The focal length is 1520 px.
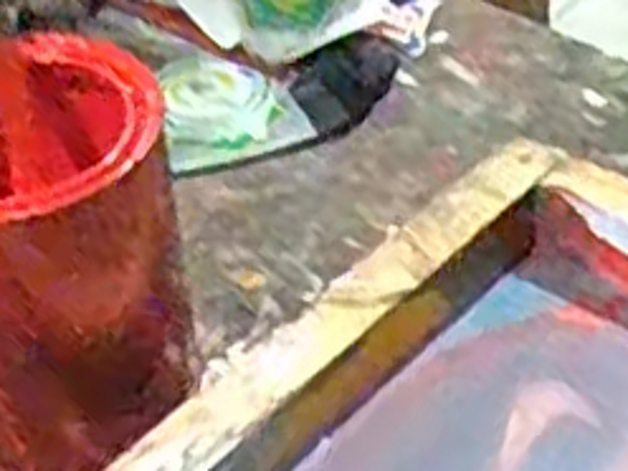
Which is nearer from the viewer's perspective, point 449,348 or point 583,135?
point 449,348

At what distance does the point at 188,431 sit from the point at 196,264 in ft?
0.47

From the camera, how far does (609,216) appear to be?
2.100 ft

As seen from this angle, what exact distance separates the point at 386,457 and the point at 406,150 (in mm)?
203

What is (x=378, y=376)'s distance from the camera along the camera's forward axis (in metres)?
0.63

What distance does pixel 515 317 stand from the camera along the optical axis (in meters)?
0.65

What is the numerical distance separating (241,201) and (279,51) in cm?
10.4

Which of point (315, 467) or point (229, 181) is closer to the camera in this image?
point (315, 467)

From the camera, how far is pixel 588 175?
674 mm

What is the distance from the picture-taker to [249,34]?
2.621 ft

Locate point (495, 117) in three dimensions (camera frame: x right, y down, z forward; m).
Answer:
(0.092, -0.060, 0.769)

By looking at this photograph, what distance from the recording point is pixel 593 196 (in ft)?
2.15

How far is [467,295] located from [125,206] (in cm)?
17.1

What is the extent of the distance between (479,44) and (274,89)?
11.8cm

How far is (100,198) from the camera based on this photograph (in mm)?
552

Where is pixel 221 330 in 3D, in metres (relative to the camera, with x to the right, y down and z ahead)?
(-0.041, 0.041, 0.670)

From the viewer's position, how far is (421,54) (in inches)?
32.10

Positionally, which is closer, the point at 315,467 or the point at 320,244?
the point at 315,467

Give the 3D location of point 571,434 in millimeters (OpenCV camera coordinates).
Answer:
(99, 76, 598)

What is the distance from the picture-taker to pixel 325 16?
799 millimetres

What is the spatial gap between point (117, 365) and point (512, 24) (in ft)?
1.09
